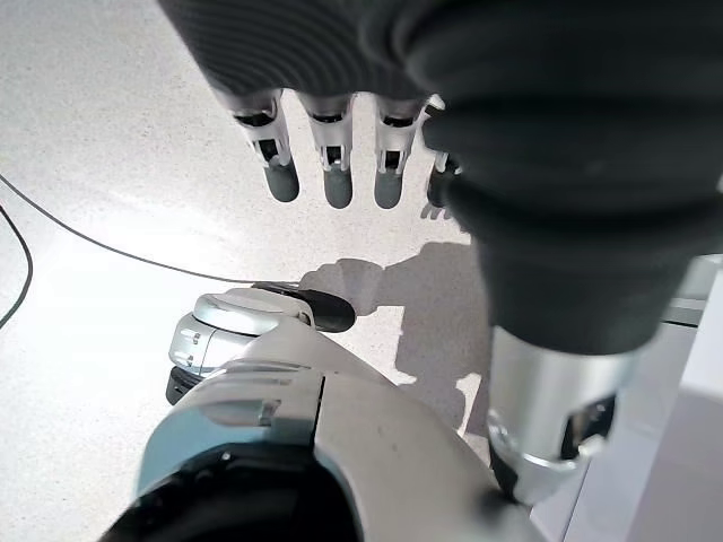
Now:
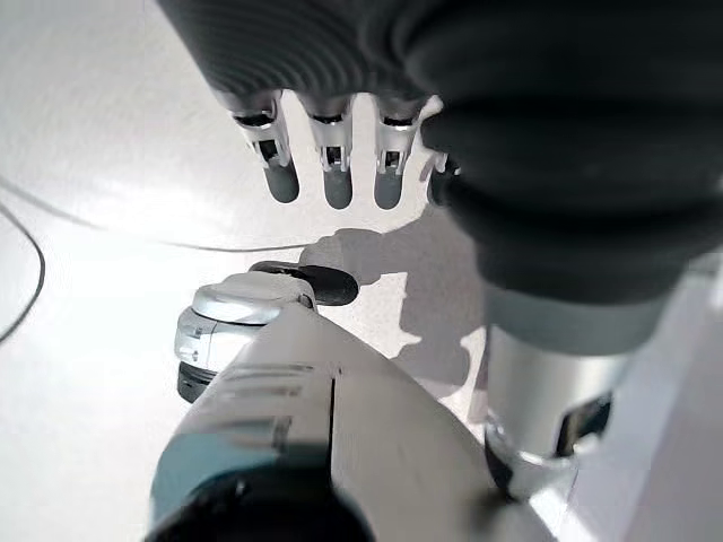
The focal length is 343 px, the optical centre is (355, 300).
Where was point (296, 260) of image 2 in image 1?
[297, 283]
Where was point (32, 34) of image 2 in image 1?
[70, 55]
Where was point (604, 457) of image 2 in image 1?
[600, 512]
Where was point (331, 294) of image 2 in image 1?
[328, 320]
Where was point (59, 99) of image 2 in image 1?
[87, 116]
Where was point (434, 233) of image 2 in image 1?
[434, 266]
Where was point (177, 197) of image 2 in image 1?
[188, 214]
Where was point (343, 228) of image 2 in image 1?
[345, 258]
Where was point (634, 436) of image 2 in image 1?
[630, 490]
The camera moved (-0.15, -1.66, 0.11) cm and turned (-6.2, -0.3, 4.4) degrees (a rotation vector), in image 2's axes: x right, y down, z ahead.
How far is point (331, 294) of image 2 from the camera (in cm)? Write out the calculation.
In image 1: (328, 320)
Lens distortion: small
Without the rotation = (328, 320) rotated by (6.2, 0.3, -4.4) degrees = (330, 285)
Disparity in y = 285 - 294 = -9 px, too small to triangulate
Depth ≈ 63.1 cm
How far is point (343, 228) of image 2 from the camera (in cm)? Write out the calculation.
In image 1: (345, 258)
Lens distortion: small
Without the rotation = (345, 258) rotated by (6.2, 0.3, -4.4) degrees = (342, 221)
Disparity in y = 221 - 228 = -7 px, too small to triangulate
Depth ≈ 64.9 cm
